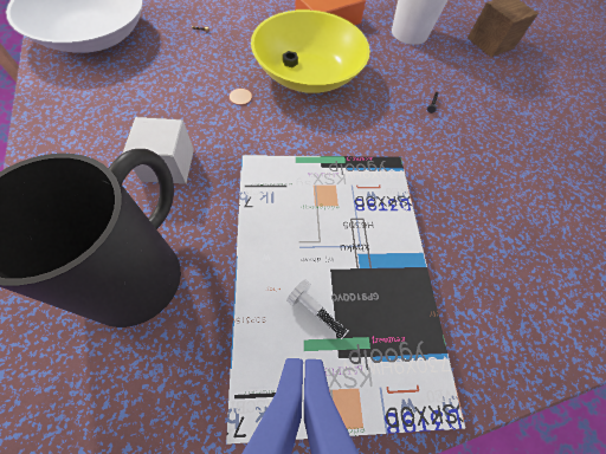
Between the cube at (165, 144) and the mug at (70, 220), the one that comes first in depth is the mug.
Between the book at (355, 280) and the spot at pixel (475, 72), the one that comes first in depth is the book at (355, 280).
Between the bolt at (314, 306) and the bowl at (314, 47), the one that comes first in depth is the bolt.
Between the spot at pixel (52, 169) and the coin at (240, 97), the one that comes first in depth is the spot at pixel (52, 169).
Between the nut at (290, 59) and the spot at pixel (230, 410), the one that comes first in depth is the spot at pixel (230, 410).
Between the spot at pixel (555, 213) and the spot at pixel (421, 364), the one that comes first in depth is the spot at pixel (421, 364).
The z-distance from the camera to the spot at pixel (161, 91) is 0.328 metres.
